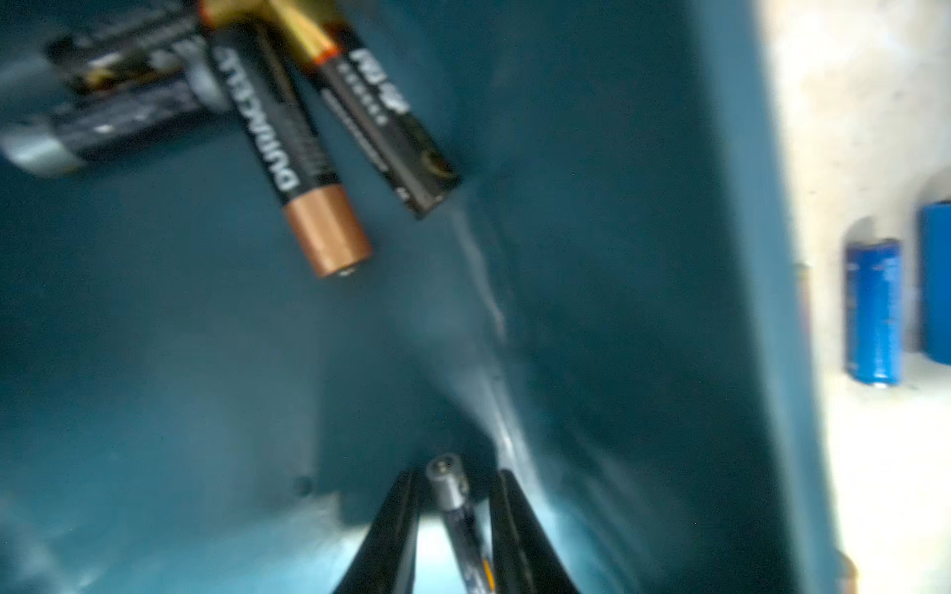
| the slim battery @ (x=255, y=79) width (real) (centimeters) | 1.2 |
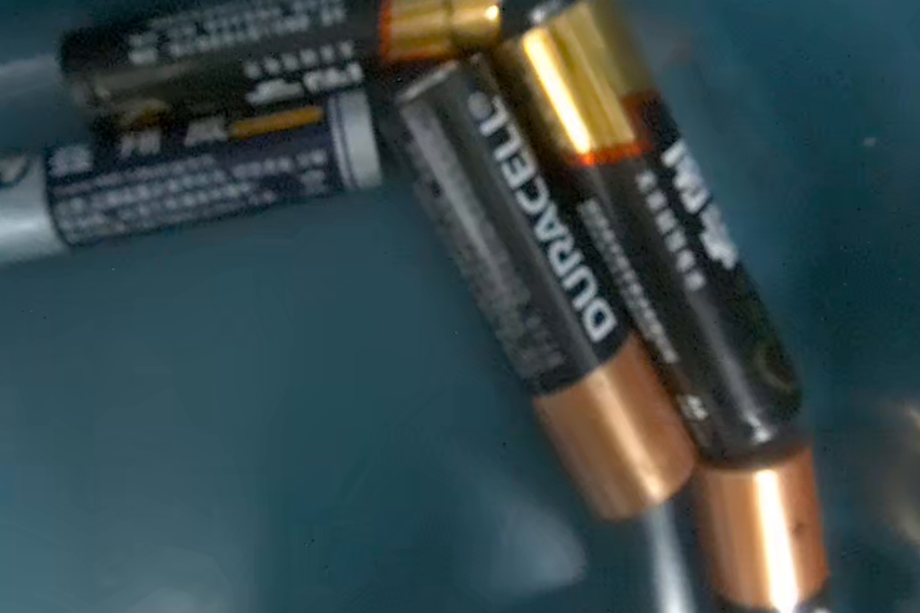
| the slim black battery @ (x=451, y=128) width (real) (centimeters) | 1.3 |
